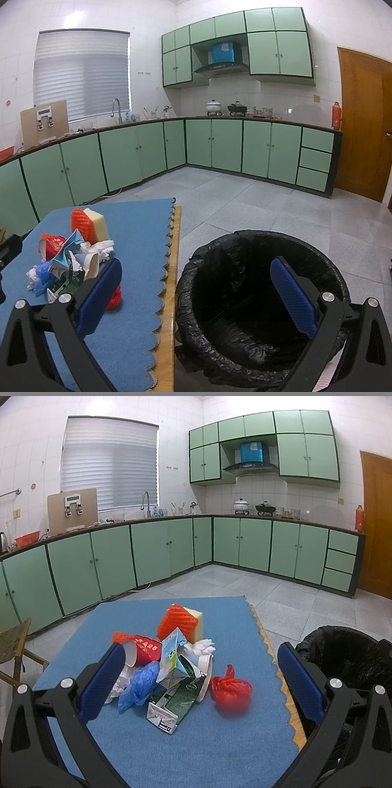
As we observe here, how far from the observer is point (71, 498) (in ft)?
4.349

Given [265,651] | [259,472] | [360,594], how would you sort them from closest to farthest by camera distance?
[265,651] < [360,594] < [259,472]

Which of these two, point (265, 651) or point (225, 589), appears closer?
point (265, 651)

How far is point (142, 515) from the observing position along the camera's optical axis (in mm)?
2075

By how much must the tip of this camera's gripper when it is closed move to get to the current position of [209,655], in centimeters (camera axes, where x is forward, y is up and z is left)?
(18.4, -7.6, -1.9)

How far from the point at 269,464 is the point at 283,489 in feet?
1.758

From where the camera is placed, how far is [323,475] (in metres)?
1.453

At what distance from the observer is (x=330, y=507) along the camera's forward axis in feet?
6.106

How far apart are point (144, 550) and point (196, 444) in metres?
2.162

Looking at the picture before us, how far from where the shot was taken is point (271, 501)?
7.965 ft

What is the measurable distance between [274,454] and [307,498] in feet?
2.782

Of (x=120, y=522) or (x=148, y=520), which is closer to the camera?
(x=120, y=522)

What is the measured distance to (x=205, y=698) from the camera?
0.288 meters

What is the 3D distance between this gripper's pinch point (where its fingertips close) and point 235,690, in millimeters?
181

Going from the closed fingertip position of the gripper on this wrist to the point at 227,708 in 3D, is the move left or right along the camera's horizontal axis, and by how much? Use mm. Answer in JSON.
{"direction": "right", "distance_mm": 43}

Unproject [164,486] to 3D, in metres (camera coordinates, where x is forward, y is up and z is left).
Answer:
(2.453, 1.606, 0.495)

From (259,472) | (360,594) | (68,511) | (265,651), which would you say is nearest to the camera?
(265,651)

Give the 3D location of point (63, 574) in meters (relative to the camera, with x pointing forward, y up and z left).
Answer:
(1.314, 0.157, 1.171)

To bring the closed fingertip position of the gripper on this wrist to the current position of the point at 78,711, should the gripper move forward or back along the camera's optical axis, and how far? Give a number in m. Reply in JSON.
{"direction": "back", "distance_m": 0.076}

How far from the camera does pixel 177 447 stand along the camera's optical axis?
235.9cm

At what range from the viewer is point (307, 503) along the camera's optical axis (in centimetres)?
206.9

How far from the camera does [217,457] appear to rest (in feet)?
7.463

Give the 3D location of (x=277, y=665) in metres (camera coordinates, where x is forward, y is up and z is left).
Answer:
(0.342, -0.156, -0.171)

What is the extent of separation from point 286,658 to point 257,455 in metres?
2.893

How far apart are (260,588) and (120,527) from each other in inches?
63.53

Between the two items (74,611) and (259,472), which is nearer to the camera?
(74,611)

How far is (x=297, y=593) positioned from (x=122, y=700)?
6.592ft
